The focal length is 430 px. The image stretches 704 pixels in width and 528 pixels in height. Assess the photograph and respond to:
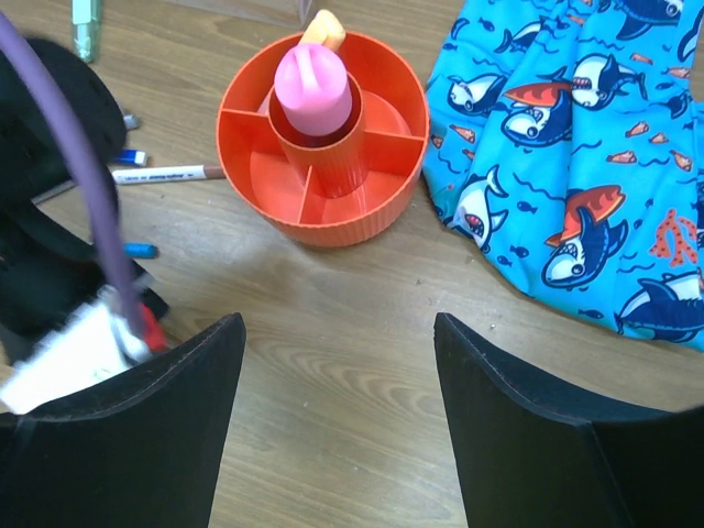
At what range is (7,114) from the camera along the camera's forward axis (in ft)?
0.518

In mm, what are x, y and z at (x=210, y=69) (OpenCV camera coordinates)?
(-142, -193, 420)

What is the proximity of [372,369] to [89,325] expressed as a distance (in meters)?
0.225

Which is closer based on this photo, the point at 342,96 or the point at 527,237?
the point at 342,96

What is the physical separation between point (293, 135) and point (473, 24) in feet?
0.794

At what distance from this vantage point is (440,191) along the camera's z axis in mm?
359

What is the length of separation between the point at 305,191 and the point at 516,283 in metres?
0.184

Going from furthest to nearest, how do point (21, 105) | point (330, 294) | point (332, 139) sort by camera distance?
point (330, 294) > point (332, 139) > point (21, 105)

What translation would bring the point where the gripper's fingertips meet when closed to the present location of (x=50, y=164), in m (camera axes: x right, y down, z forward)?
(-0.121, -0.062, 0.029)

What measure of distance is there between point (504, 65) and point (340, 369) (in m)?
0.308

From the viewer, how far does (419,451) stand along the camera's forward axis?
347mm

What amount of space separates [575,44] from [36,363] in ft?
1.438

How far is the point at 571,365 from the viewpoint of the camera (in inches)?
13.73

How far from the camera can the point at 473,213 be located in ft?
1.118

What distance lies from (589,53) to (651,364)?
257 millimetres

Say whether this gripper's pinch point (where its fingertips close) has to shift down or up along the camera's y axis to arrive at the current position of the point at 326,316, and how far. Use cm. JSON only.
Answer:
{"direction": "down", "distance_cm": 2.3}

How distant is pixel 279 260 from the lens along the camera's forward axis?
383mm

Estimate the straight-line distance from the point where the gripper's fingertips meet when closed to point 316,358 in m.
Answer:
0.226

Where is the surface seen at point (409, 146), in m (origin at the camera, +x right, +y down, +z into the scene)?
(0.038, -0.084, 0.304)

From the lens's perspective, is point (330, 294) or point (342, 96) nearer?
point (342, 96)

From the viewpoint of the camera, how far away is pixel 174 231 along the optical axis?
0.395m

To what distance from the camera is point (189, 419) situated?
0.324ft

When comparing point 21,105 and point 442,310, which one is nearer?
point 21,105

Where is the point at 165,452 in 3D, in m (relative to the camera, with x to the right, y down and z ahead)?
(-0.038, 0.037, 0.086)

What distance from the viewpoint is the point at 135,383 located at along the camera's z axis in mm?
88

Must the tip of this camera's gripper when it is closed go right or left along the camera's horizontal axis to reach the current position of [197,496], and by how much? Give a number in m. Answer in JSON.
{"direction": "left", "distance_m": 0.032}

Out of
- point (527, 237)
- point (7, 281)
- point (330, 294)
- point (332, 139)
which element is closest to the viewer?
point (7, 281)
